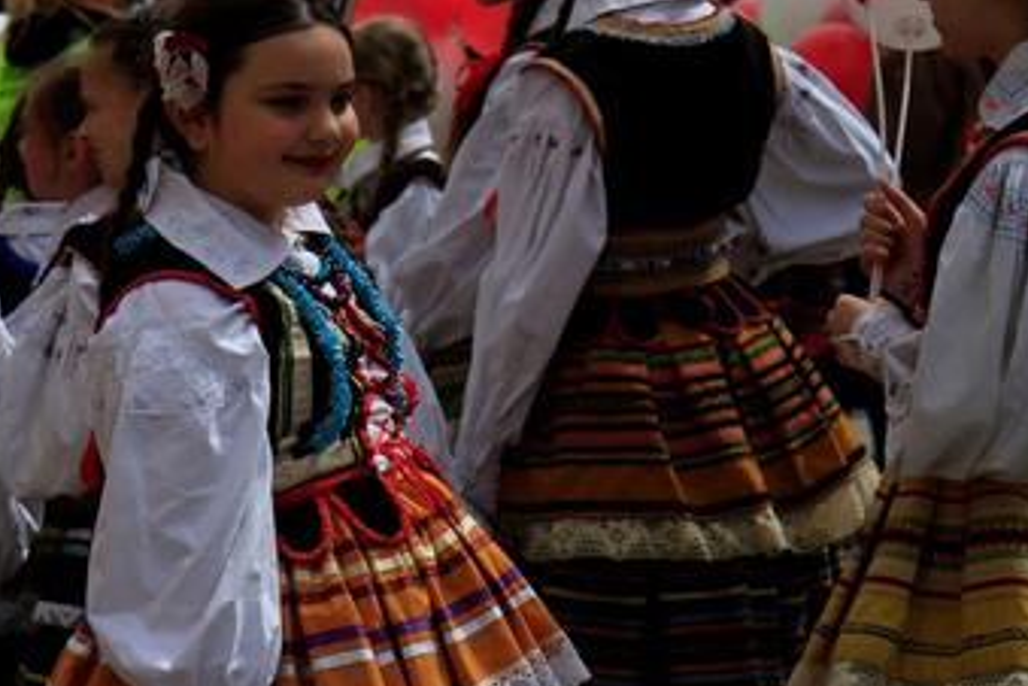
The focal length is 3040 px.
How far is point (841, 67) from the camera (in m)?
7.00
